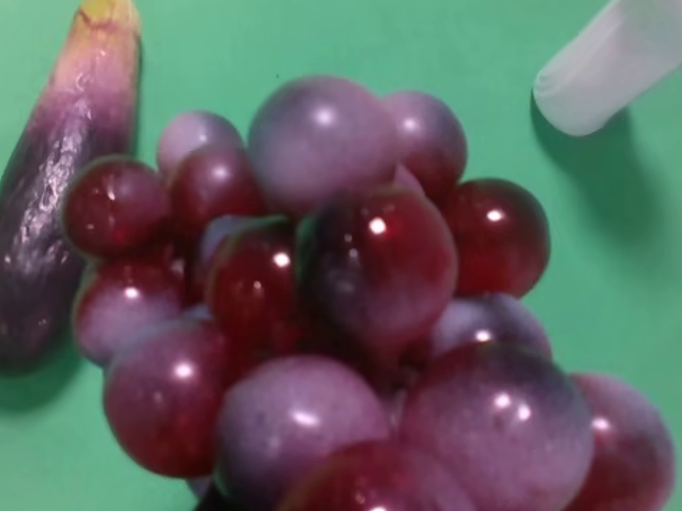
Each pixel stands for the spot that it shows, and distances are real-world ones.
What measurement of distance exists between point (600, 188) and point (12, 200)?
257 mm

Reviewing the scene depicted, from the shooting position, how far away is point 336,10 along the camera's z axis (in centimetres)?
39.9

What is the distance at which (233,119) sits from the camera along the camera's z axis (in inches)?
14.74

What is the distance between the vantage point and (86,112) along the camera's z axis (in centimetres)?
32.4

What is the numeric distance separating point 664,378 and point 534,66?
153 millimetres

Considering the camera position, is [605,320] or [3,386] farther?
[605,320]

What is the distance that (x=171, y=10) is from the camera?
379mm

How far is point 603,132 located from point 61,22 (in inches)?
9.80

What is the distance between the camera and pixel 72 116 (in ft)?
1.055

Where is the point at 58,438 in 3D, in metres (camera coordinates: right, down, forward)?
(-0.106, 0.069, 0.326)

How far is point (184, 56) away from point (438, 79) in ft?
0.380

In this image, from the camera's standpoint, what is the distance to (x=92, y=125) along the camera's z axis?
324mm

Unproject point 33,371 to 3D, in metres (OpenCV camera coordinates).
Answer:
(-0.110, 0.041, 0.311)

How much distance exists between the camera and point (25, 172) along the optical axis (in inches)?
12.24

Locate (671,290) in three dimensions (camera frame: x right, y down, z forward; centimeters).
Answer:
(14.9, 1.6, 40.6)

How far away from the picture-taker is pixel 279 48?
388 mm

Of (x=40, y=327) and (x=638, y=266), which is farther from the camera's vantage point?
(x=638, y=266)

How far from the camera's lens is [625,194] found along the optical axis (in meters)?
0.411

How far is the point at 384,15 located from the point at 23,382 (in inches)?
8.85

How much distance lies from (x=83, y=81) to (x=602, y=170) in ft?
0.768

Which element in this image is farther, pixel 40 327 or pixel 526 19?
pixel 526 19
